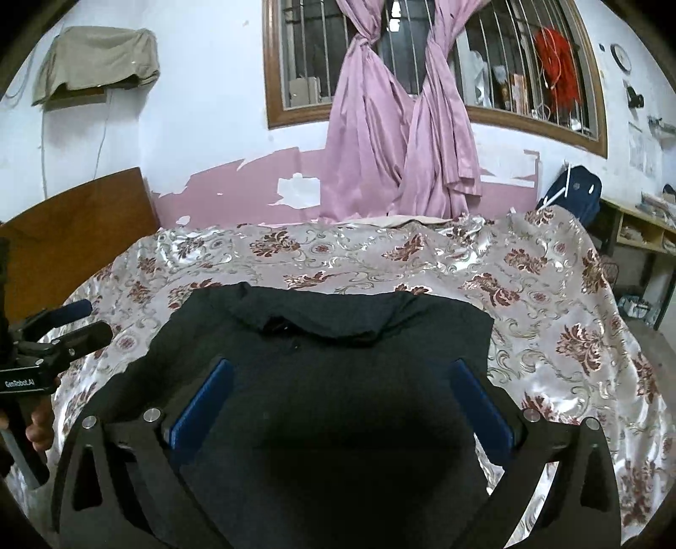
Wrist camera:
[request] Where in the image do you see any pink curtains, and how far from the camera (in centimeters)?
[reply] (x=406, y=127), 87.7 cm
[request] How far into the scene is pixel (x=172, y=257), counting from the camera?
[reply] 96.3 cm
